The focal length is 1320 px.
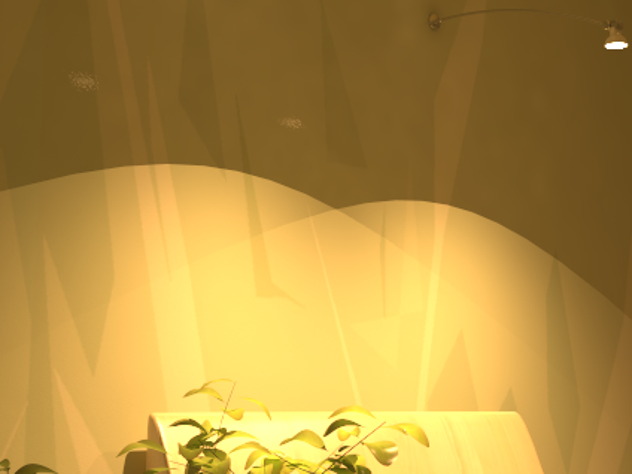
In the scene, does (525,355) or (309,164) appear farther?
(525,355)

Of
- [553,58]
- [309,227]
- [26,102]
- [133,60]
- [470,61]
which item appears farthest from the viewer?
[553,58]

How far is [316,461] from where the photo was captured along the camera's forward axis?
2.55m

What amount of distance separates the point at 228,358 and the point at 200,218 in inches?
10.8

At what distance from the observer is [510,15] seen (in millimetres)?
3264

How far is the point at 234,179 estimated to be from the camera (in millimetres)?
2616

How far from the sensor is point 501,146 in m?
3.19

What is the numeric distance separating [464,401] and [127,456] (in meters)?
0.91

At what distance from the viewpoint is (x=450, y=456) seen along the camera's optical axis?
9.21 feet

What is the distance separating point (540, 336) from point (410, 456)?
0.64 m

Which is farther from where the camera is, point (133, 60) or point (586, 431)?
point (586, 431)

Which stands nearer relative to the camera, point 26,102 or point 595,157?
point 26,102

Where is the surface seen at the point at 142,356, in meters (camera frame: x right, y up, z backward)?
(-0.31, -0.22, -2.43)

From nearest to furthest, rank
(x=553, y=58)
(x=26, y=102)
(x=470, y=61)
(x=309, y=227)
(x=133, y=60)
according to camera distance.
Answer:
1. (x=26, y=102)
2. (x=133, y=60)
3. (x=309, y=227)
4. (x=470, y=61)
5. (x=553, y=58)

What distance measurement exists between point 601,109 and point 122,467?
5.68 feet

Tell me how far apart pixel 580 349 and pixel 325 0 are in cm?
114

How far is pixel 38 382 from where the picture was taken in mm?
2285

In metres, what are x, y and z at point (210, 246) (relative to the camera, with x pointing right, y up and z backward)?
(-0.20, -0.02, -2.56)

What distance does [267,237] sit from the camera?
2.66 meters

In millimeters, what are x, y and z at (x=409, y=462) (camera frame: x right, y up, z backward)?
(191, -460, -2715)

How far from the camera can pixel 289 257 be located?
8.84 feet

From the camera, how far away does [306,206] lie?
2737mm

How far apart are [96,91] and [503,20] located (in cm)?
122
